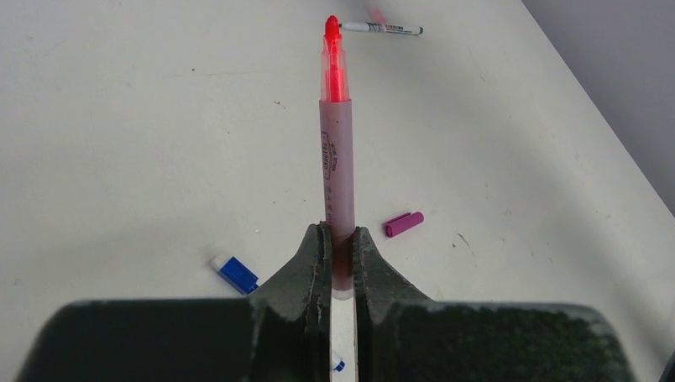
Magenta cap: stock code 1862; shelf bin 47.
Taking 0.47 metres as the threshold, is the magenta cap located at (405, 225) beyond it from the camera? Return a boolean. false
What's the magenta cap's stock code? The magenta cap's stock code is 1862.
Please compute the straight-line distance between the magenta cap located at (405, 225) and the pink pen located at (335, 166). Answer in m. 0.202 metres
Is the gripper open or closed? The gripper is closed on a pink marker.
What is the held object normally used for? Marking or highlighting text
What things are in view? Pink marker, white marker, magenta cap, blue-and-white object, black gripper, white surface
